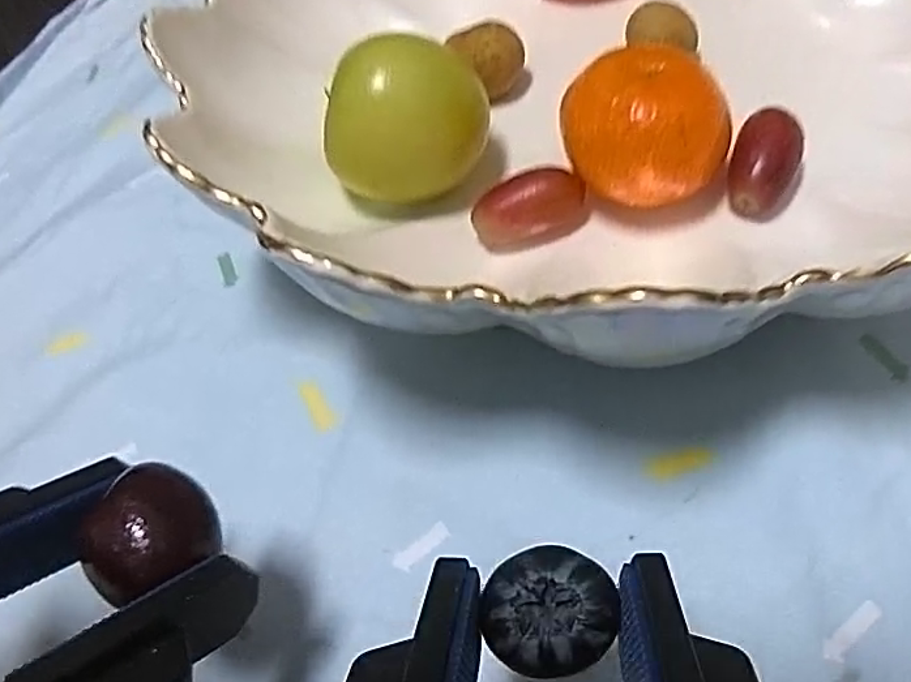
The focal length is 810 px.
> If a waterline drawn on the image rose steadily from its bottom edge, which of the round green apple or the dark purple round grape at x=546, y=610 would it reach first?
the dark purple round grape
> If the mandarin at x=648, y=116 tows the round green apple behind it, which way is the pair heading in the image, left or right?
right
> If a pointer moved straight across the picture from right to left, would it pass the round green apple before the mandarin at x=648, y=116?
no
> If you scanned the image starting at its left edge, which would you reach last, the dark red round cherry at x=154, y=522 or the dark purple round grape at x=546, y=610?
the dark purple round grape
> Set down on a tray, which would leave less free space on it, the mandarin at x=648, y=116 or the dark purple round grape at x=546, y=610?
the mandarin
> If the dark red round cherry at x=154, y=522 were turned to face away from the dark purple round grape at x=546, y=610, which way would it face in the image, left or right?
left
